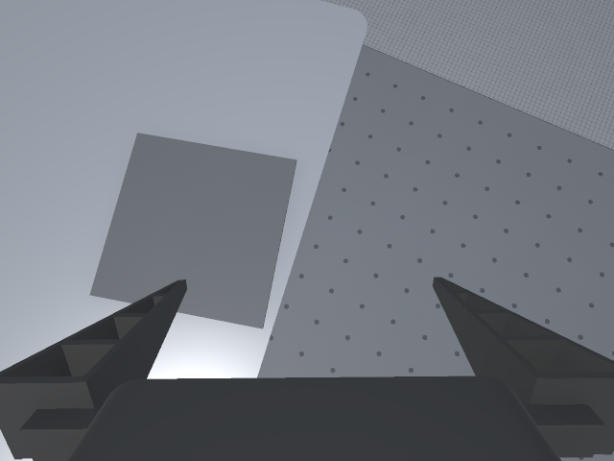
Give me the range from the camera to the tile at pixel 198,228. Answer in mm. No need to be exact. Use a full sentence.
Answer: From the lens, the tile at pixel 198,228 is about 172mm away.
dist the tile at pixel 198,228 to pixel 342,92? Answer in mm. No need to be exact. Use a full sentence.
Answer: The Euclidean distance from the tile at pixel 198,228 to pixel 342,92 measures 105mm.
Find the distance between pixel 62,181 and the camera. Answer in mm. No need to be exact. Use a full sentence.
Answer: From the lens, pixel 62,181 is about 180mm away.
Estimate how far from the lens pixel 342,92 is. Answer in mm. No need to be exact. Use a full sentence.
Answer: The z-distance from the camera to pixel 342,92 is 187mm.
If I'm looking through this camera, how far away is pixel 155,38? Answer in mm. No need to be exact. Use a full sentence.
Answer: Measured from the camera, pixel 155,38 is 194mm away.
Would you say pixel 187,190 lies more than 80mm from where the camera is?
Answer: yes
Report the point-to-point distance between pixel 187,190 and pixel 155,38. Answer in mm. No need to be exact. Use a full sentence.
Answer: As the crow flies, pixel 187,190 to pixel 155,38 is 93mm.
